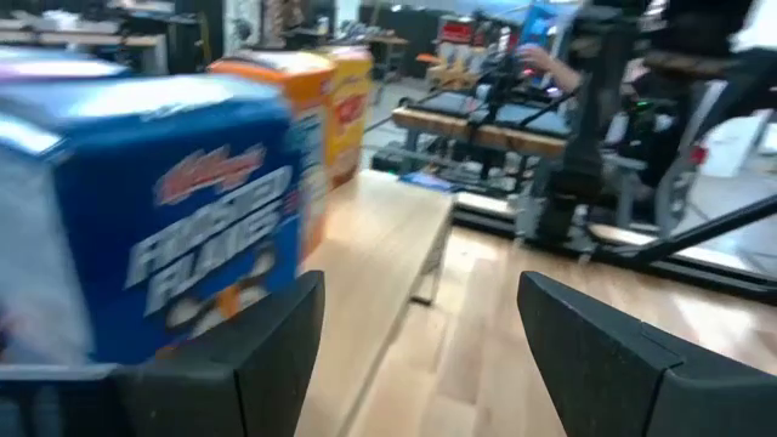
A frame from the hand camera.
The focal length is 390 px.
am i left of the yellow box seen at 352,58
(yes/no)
no
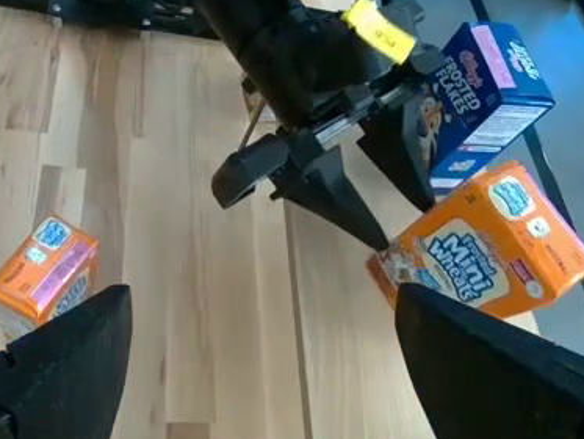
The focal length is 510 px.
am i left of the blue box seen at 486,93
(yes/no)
yes
